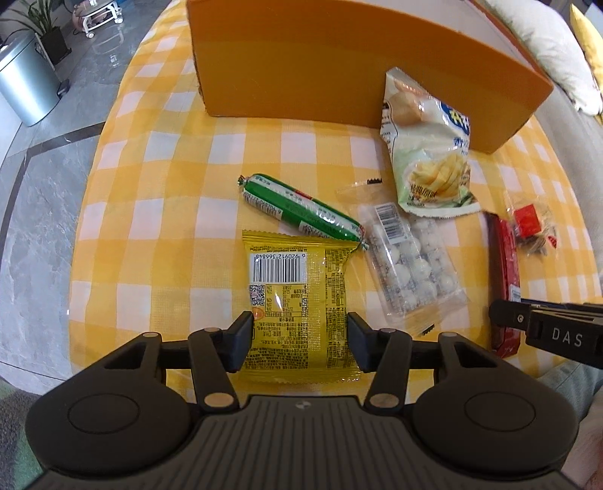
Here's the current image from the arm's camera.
(1) Determine whether the point at 308,311 is positioned at a distance of less than 11 centimetres from the camera. Answer yes or no.
Solution: no
(2) For this image, determine the depth of the point at 403,388. I need it in centimeters.
Solution: approximately 6.5 centimetres
(3) Range to the point at 412,103? I need it in centimeters.
Solution: approximately 16.4 centimetres
(4) If I drew a straight line from the point at 397,243 to the point at 191,265, how long would it be? I need it in centimeters.
Solution: approximately 13.2 centimetres
